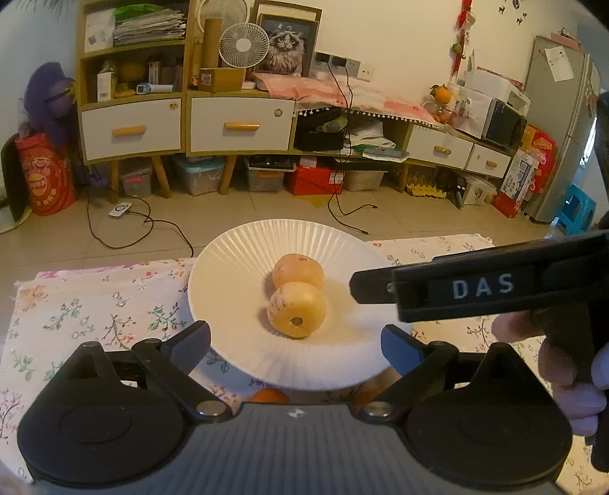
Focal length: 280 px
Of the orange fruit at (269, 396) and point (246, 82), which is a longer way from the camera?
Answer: point (246, 82)
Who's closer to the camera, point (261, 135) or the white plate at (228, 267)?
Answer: the white plate at (228, 267)
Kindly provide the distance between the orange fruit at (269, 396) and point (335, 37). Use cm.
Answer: ~135.9 centimeters
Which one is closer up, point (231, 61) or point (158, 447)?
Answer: point (158, 447)
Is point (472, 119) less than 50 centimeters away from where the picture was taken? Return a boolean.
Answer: false
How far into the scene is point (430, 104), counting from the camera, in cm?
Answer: ~125.3 centimeters
